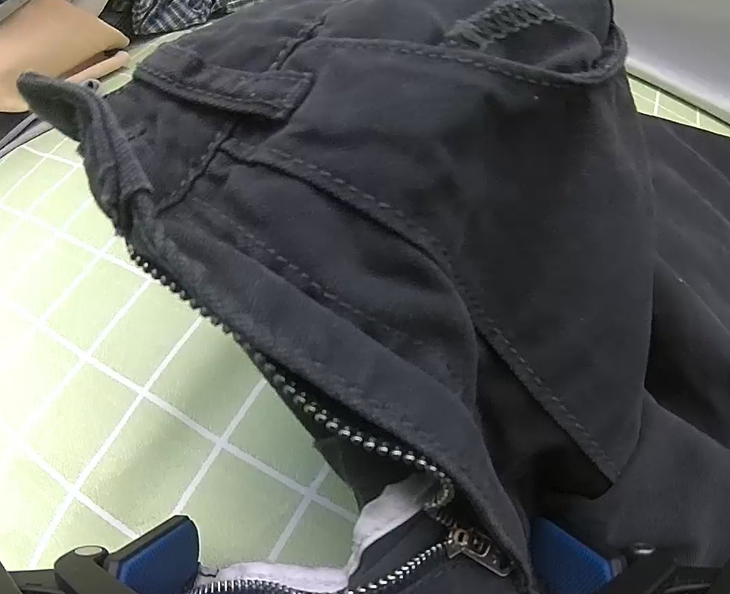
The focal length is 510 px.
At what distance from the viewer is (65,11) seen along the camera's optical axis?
274 mm

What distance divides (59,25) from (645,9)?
0.449 m

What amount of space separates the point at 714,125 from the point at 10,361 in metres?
0.515

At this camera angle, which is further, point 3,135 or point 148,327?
point 3,135

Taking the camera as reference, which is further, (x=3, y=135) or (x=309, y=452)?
(x=3, y=135)

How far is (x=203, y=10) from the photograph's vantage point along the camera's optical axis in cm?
37.9

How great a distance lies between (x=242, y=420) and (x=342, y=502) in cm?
4.8

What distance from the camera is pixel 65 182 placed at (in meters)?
0.262

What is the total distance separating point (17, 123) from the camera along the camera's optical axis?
0.951 ft

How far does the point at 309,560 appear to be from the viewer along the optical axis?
0.149 meters

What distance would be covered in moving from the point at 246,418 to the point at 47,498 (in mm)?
88

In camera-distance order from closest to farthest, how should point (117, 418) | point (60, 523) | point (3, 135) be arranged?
point (60, 523)
point (117, 418)
point (3, 135)

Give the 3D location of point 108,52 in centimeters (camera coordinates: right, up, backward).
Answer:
(-20.3, 20.9, -33.6)

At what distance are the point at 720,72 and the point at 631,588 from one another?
44.4 cm

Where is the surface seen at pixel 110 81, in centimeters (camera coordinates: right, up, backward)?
(-19.2, 17.6, -32.8)

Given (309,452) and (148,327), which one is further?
(148,327)

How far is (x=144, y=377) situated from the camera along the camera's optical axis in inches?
7.39

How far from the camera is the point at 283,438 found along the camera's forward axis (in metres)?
0.175

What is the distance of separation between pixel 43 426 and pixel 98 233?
107mm

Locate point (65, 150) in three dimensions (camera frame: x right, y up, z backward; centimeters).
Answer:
(-19.5, 10.6, -28.2)

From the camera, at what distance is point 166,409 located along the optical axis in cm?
18.0

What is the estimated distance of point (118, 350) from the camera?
0.195 metres

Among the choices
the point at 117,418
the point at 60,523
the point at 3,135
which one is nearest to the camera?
the point at 60,523
